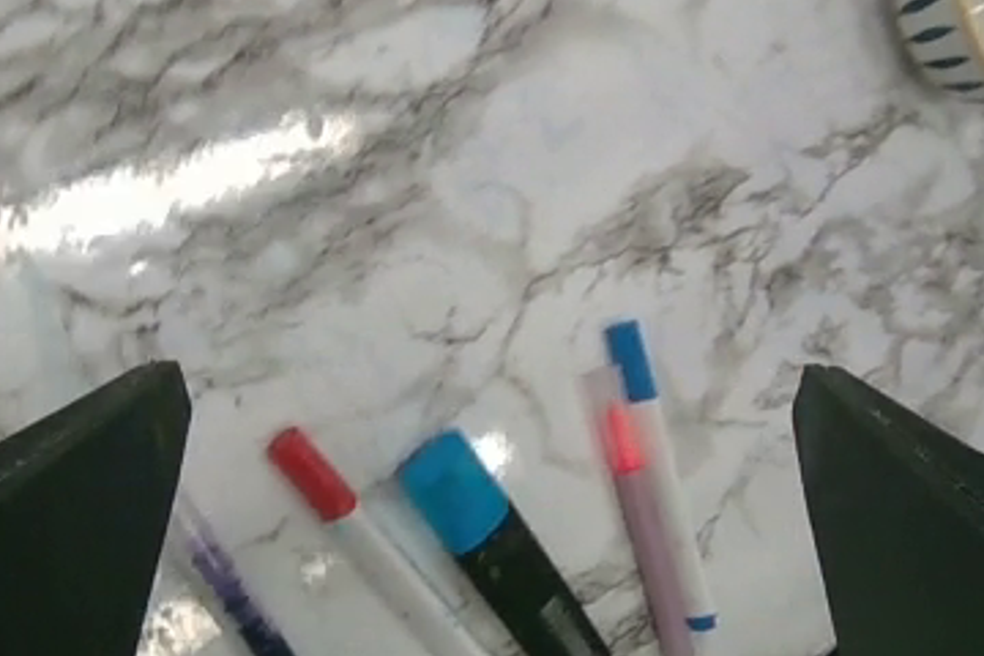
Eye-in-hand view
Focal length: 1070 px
### Would a block dropped immediately to the image-left of the light blue cap near 449,479 crowd the space between the light blue cap near 449,479 and the thin dark navy pen near 211,561?
Yes.

### After rotating the picture half a turn, is the light blue cap near 449,479 on the right or left of the thin dark navy pen near 211,561?
Left.

